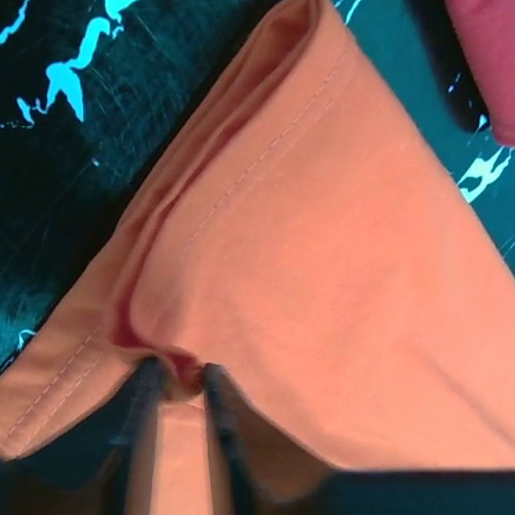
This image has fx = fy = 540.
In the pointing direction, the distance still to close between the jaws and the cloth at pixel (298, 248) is 1.7 inches.
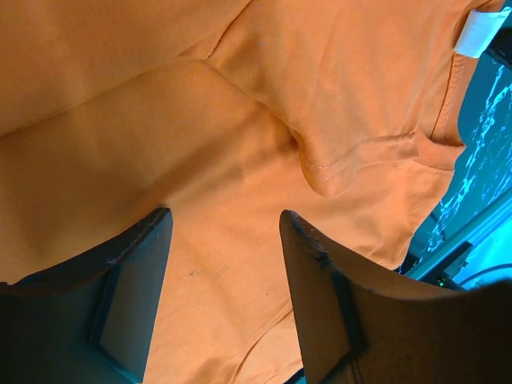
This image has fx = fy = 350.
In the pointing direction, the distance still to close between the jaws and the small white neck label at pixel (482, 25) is 4.7 inches.
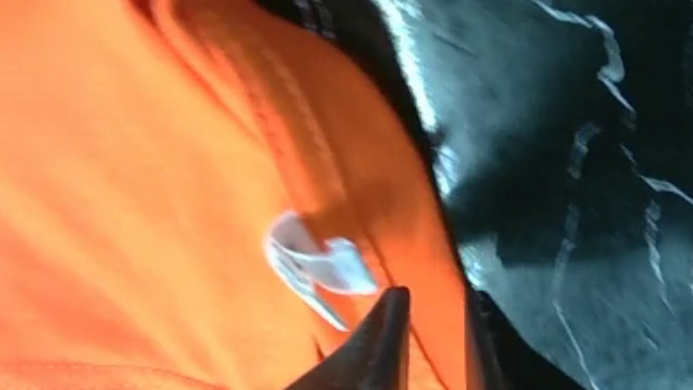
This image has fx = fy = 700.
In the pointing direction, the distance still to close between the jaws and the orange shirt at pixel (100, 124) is 1.7 inches.
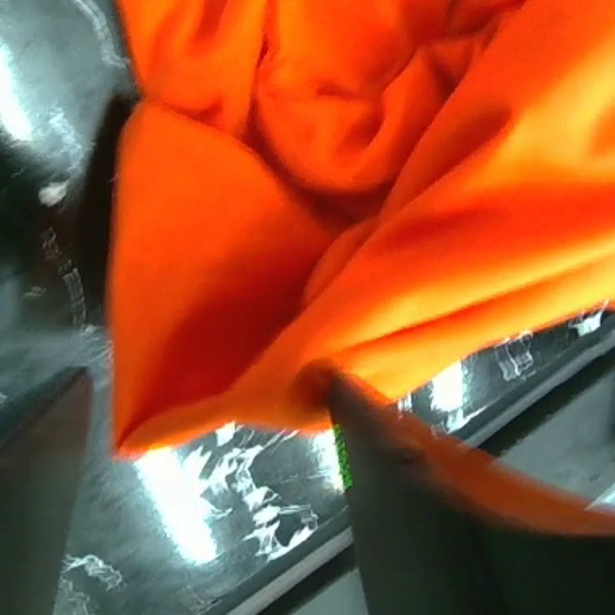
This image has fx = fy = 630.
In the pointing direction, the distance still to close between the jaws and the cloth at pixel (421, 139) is 2.1 inches.
